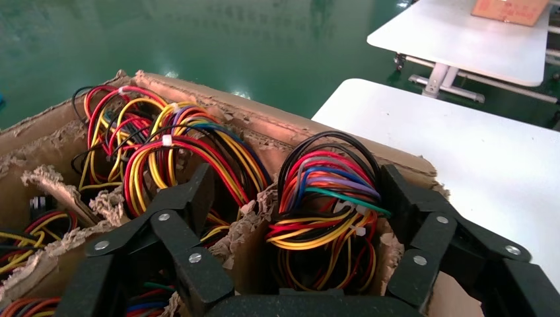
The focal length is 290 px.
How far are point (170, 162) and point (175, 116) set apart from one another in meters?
0.030

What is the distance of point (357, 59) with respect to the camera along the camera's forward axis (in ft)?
7.898

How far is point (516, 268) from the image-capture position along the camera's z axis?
91 mm

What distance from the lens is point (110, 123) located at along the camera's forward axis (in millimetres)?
207

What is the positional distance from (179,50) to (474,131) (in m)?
2.299

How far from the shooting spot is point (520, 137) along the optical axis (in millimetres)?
646

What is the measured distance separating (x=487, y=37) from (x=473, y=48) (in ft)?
0.524

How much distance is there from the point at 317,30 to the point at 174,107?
292.5 centimetres

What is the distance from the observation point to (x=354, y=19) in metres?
3.084

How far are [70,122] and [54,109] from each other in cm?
1.3

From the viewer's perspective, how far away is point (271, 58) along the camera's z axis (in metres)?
2.342

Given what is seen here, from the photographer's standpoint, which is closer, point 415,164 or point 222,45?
point 415,164

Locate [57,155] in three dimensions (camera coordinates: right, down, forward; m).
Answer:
(-0.163, -0.005, 0.208)

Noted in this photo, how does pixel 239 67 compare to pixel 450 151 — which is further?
pixel 239 67

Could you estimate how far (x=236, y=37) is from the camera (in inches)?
102.16

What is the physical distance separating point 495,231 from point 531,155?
10.03 inches

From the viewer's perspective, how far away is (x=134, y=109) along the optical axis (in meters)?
0.210

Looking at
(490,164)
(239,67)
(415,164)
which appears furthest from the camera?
(239,67)

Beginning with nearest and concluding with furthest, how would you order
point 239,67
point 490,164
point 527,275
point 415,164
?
point 527,275 < point 415,164 < point 490,164 < point 239,67

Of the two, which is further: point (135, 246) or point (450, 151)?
point (450, 151)

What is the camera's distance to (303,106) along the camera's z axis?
1.901 meters

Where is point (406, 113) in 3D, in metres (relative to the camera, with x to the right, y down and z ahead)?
(0.304, -0.116, 0.692)

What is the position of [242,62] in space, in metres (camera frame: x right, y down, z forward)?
(-0.304, -0.789, 2.271)
